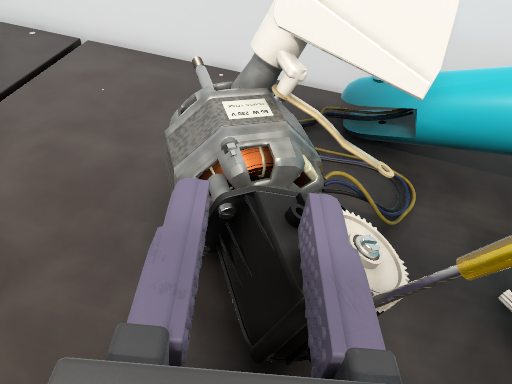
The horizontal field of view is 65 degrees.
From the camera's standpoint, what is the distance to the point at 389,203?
0.269 meters

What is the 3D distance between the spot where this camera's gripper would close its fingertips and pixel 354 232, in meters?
0.039

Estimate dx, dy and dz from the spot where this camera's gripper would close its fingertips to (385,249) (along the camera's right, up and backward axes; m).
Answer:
(0.049, -0.017, -0.021)

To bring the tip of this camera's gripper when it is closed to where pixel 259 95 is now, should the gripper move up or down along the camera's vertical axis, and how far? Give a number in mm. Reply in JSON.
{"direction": "up", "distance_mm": 53}

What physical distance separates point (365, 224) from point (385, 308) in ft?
0.112

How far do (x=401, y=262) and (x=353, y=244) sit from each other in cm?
2.5

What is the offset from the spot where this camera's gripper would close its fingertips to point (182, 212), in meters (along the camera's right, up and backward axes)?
(-0.020, -0.001, 0.021)

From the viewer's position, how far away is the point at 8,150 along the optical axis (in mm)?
266

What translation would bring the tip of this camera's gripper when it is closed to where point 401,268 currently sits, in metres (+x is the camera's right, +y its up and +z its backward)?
(0.053, -0.023, -0.014)

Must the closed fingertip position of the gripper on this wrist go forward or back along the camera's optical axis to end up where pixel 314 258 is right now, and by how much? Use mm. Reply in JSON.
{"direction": "back", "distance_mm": 22}

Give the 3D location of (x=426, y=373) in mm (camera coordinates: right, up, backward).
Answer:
(79, -84, -186)

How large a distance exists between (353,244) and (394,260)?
22mm

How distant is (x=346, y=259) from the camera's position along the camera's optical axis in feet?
0.342

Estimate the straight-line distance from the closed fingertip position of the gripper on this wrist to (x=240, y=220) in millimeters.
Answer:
42

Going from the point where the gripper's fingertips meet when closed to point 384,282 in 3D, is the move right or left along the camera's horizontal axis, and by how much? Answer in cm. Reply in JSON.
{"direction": "right", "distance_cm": 4.4}

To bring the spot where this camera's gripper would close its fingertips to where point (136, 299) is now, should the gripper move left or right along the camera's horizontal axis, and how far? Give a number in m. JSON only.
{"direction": "left", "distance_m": 0.026}

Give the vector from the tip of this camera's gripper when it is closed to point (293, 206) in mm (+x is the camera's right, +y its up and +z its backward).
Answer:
(15, -1, -29)

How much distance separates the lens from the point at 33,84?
1.075 ft

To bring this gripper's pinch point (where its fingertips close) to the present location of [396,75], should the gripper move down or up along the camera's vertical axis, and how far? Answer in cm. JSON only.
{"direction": "up", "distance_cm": 5.7}

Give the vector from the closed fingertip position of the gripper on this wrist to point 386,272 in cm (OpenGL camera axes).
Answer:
(4.6, -2.4, -1.0)
